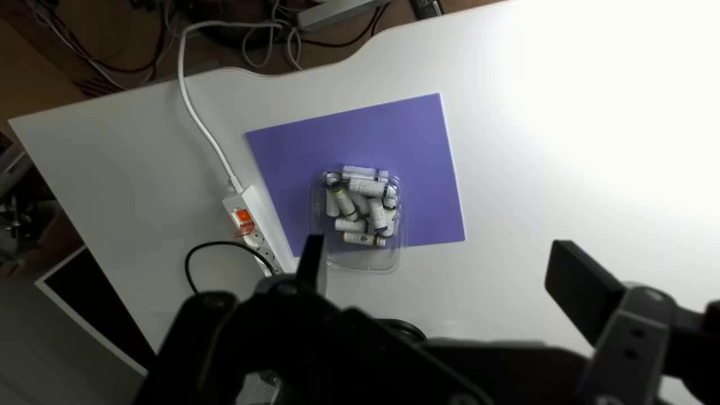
> please estimate depth for the purple mat at <360, 135>
A rough figure will do.
66 cm
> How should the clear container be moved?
Keep it level and grip it gently so the small cylinders inside don't spill.
> Tell me how far into the scene pixel <404, 76> sits, measured from the camera. A rough figure will do.
60 cm
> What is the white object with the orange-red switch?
It is a power strip.
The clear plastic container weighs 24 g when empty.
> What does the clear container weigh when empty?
24 g
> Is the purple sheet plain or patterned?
Plain purple
> What's the z-distance of pixel <13, 39> from the camera? A rough figure will do.
159 cm
> How far from the camera would you say pixel <498, 136> is? A rough figure will do.
62 cm
